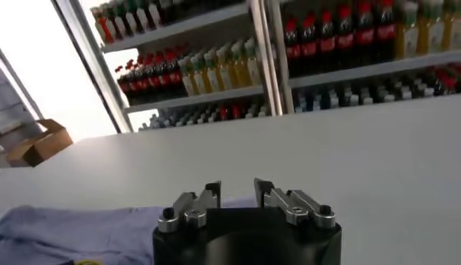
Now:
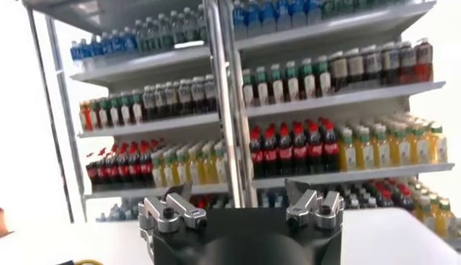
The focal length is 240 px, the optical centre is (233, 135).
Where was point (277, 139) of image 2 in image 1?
[317, 28]
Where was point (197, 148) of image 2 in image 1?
[225, 49]
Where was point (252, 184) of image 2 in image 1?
[288, 84]
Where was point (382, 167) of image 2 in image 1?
[452, 49]
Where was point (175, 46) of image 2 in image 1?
out of view
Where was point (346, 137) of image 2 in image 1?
[408, 15]
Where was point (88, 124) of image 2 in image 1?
[108, 35]
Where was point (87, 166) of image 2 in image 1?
[119, 81]
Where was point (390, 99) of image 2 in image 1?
out of view
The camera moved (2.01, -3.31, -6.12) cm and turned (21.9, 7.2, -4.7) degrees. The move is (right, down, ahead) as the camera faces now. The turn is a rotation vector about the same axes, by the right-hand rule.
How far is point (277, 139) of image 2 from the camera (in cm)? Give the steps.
Same point in image 1: (317, 28)
Lens distortion: small
With the camera's turn undone = (317, 28) rotated by (-21.9, -7.2, 4.7) degrees = (283, 133)
Disparity in x = 283 − 277 = 6 px, too small to triangulate
Depth by eye ≈ 118.5 cm
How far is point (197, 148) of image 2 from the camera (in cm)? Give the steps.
Same point in image 1: (225, 49)
Lens distortion: small
With the camera's turn undone = (225, 49) rotated by (-21.9, -7.2, 4.7) degrees = (199, 142)
Disparity in y = 142 − 148 = -6 px, too small to triangulate
Depth by eye ≈ 127.6 cm
